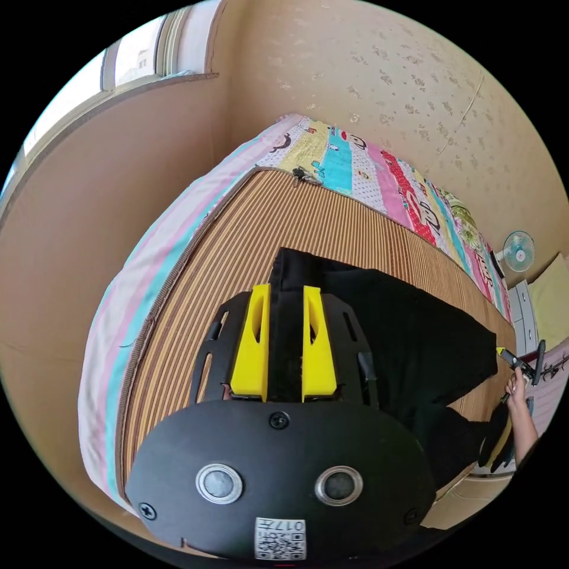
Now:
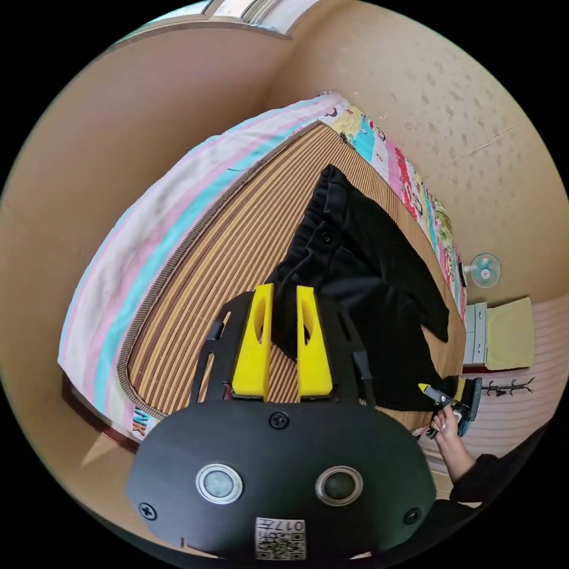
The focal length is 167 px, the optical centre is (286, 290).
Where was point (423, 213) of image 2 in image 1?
[440, 224]
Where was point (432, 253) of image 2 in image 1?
[464, 275]
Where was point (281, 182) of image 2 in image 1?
[184, 334]
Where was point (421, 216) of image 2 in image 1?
[439, 231]
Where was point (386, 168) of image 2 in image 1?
[376, 187]
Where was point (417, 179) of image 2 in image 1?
[418, 179]
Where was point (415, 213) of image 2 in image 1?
[431, 233]
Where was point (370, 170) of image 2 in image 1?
[350, 206]
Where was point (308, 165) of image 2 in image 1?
[229, 270]
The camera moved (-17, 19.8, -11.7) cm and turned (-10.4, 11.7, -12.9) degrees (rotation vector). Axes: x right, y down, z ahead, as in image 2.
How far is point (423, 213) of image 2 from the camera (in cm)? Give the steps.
In image 1: (440, 224)
Lens distortion: too large to triangulate
Estimated depth ≈ 71.0 cm
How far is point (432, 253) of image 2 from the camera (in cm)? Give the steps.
In image 1: (464, 275)
Lens distortion: too large to triangulate
Estimated depth ≈ 66.4 cm
